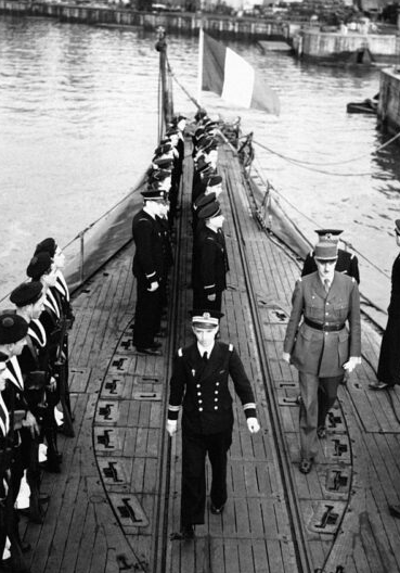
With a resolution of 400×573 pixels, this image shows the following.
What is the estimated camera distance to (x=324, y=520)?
19.2 feet

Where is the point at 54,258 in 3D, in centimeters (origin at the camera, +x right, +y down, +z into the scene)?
(-120, -23, 677)

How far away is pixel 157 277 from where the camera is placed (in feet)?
28.3

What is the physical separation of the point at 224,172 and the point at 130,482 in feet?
44.7

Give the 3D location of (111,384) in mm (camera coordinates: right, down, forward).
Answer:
(-852, 940, 7903)

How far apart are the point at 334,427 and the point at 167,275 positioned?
3483 mm

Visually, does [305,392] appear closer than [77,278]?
Yes

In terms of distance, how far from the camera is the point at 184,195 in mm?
16173

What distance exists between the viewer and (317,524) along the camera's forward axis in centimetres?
580

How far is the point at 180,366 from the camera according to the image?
552 centimetres

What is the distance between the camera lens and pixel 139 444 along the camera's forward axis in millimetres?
6786

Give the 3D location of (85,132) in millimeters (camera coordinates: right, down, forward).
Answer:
(-5061, -6756, 36110)

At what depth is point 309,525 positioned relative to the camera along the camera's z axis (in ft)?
19.0

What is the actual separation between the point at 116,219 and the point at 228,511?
458 inches

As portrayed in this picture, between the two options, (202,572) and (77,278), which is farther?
(77,278)

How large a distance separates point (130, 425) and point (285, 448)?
1.34 meters

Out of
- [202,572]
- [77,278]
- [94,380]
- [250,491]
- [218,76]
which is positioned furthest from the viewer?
[218,76]

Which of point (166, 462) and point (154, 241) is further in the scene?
point (154, 241)

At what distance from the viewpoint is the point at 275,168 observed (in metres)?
31.3

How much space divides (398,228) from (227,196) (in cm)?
843

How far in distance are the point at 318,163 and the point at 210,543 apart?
94.0 feet

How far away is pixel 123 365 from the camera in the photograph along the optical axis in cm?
837

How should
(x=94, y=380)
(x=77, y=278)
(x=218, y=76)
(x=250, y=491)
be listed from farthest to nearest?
(x=218, y=76)
(x=77, y=278)
(x=94, y=380)
(x=250, y=491)
